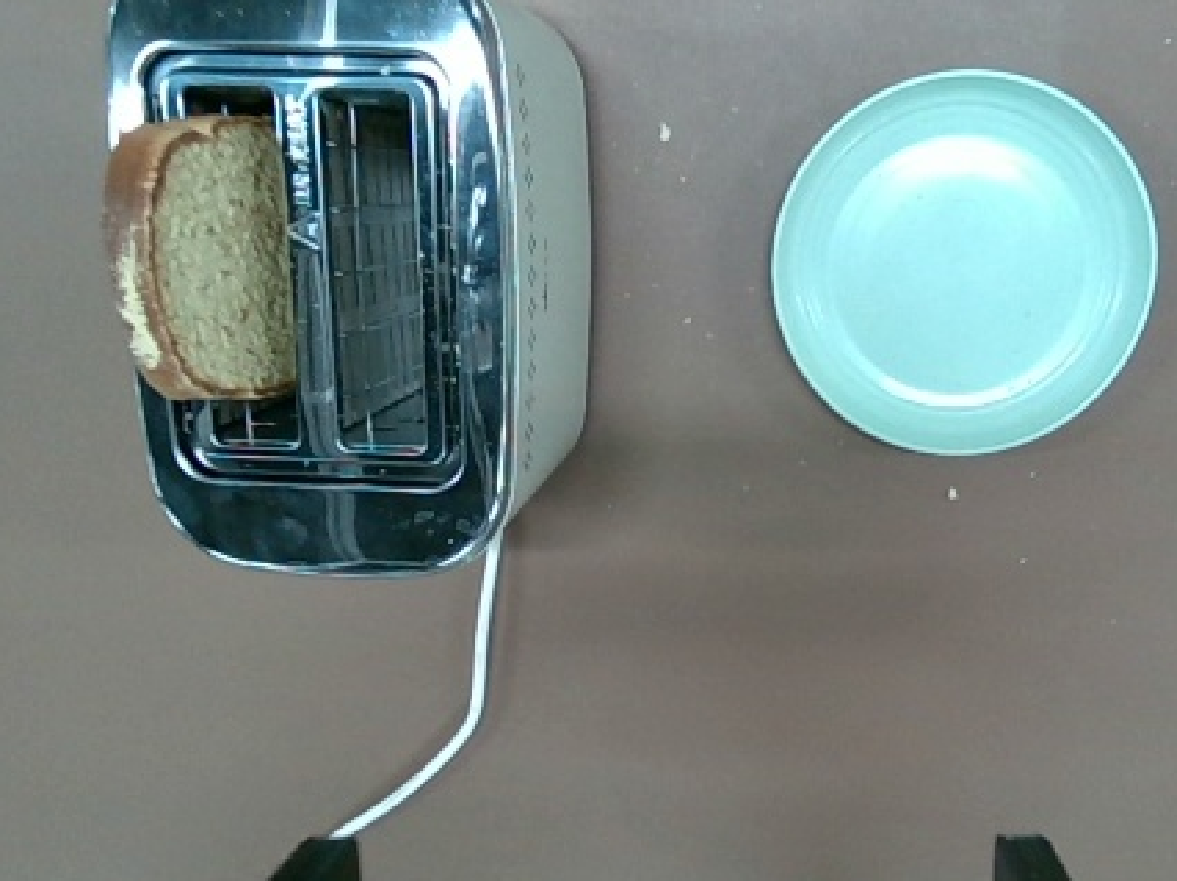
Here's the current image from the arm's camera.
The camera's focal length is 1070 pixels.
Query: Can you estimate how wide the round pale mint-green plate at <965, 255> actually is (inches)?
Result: Approximately 7.8 inches.
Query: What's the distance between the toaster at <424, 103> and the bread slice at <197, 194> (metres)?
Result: Approximately 0.087 metres.
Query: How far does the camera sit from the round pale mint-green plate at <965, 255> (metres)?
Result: Approximately 0.571 metres.
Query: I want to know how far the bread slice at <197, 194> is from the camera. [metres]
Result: Approximately 0.381 metres.
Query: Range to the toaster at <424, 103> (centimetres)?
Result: Approximately 39.3 centimetres.
